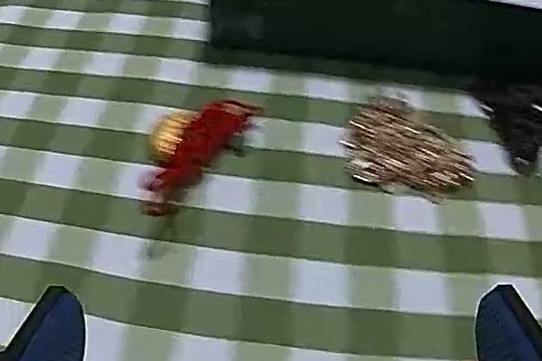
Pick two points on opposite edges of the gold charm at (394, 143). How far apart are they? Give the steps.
Real size ~ 4.5 cm
Opposite edges: (345, 133), (471, 160)
Apparent size = sqrt((471 - 345)**2 + (160 - 133)**2) = 129 px
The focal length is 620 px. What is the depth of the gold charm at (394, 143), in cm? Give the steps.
Distance from the camera = focal length * real size / apparent size = 620 * 4.5 / 129 = 21.6 cm
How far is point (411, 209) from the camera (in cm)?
19.3
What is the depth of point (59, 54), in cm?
24.2
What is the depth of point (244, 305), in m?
0.164
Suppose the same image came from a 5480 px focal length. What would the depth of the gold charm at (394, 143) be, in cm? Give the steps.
Distance from the camera = focal length * real size / apparent size = 5480 * 4.5 / 129 = 191.2 cm
